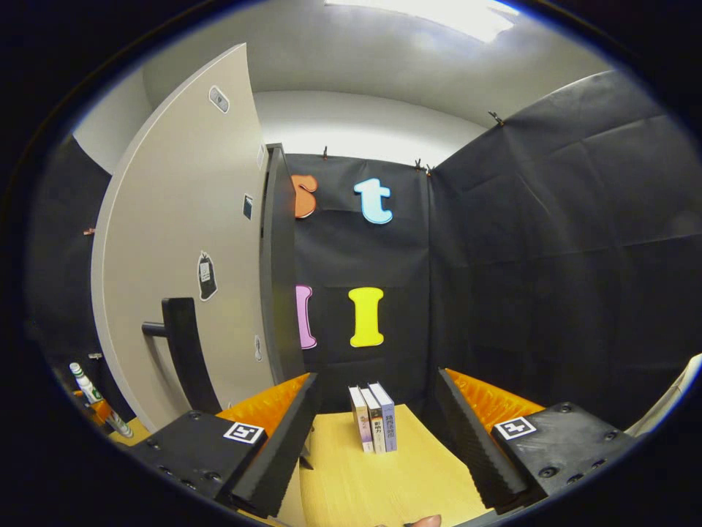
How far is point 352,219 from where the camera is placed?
1.06 meters

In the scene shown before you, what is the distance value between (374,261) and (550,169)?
32.69 inches

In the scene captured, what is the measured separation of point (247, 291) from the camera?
34.1 centimetres

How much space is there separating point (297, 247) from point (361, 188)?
0.44m

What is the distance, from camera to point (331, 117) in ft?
3.88

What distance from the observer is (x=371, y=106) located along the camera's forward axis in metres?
1.26

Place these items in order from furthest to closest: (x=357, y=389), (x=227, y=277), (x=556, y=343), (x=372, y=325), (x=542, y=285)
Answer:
1. (x=372, y=325)
2. (x=357, y=389)
3. (x=542, y=285)
4. (x=556, y=343)
5. (x=227, y=277)

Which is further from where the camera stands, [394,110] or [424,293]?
[394,110]

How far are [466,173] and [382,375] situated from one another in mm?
1112

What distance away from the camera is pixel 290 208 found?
660mm

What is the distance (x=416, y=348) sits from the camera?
101.7 cm

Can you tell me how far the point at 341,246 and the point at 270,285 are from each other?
2.099ft

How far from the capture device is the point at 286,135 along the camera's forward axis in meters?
1.10

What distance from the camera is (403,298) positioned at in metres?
1.04

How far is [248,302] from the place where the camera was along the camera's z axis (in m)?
0.34

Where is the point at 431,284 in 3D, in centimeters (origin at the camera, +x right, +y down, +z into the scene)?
(38.7, 11.4, 107.4)

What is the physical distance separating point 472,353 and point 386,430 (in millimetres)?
479

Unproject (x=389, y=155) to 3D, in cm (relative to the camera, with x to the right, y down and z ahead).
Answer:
(20.4, -70.3, 119.9)

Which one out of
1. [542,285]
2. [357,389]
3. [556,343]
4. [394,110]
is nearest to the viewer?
[556,343]

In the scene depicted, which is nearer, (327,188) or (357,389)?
(357,389)

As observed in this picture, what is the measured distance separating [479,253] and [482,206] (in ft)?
0.68

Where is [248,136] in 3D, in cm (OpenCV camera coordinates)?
(-17.4, -23.3, 30.3)

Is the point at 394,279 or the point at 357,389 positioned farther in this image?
the point at 394,279
